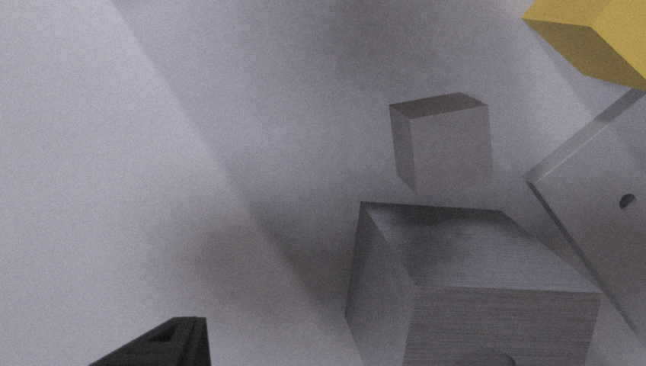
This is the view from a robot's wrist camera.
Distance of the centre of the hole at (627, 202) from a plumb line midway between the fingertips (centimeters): 12.4 cm
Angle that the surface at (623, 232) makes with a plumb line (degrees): 90°
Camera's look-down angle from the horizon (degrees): 71°
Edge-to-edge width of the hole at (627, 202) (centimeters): 0.8 cm
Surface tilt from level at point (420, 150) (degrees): 0°
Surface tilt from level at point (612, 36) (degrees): 0°
